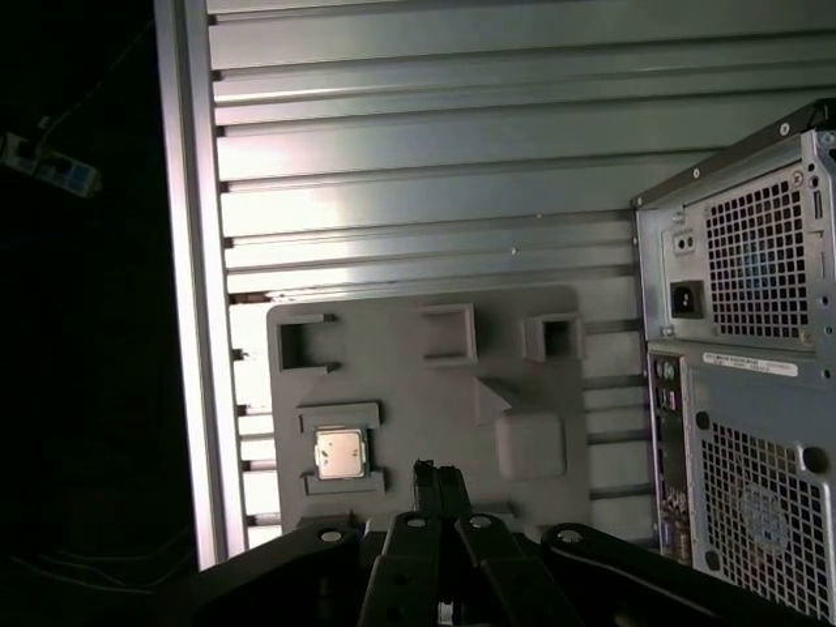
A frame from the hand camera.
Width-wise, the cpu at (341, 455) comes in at 35 mm.
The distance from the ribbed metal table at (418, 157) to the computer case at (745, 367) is 241 mm.
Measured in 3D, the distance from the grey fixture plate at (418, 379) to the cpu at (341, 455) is 73 mm.
